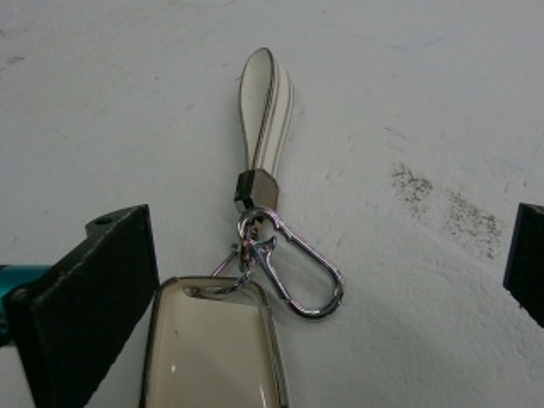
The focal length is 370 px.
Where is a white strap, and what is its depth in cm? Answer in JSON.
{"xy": [267, 89], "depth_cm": 16.8}
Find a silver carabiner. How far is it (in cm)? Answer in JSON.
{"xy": [262, 249], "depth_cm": 12.8}
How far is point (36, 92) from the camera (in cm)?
18.9
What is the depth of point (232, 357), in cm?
10.9
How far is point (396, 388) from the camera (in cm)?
11.6
